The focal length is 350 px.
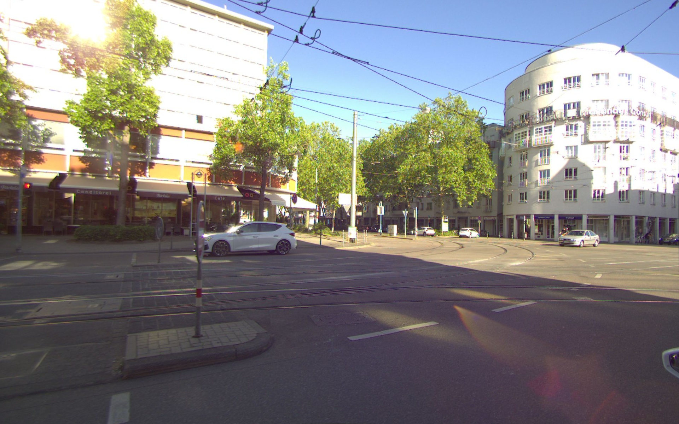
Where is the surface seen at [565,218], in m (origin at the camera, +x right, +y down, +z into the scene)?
(31.05, 0.47, 48.39)

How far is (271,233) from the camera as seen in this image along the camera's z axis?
15222mm

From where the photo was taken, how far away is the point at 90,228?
18.9 m

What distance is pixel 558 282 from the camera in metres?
8.94

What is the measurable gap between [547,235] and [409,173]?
2196cm

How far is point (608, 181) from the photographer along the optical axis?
4435 cm

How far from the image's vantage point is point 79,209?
28.6 metres

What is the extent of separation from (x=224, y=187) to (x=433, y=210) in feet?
191

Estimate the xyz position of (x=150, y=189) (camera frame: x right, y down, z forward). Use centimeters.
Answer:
(-1272, -161, 2317)

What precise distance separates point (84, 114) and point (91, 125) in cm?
202

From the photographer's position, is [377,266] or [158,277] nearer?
[158,277]

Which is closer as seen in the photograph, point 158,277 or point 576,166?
point 158,277

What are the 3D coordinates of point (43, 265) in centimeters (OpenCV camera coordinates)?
(-831, 136, 969)

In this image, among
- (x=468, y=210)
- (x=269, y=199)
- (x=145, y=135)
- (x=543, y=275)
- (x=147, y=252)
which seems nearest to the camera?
(x=543, y=275)

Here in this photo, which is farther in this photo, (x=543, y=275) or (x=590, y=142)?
(x=590, y=142)

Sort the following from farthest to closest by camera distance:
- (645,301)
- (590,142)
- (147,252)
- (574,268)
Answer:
1. (590,142)
2. (147,252)
3. (574,268)
4. (645,301)

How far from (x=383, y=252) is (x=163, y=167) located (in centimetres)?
1810

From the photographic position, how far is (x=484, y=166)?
5148cm

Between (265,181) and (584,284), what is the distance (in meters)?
24.6

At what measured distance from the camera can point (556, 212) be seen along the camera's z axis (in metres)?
47.7

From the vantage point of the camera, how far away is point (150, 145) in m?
25.1

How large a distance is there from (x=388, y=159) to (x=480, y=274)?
5781 centimetres

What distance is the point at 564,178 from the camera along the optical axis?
45.9 metres
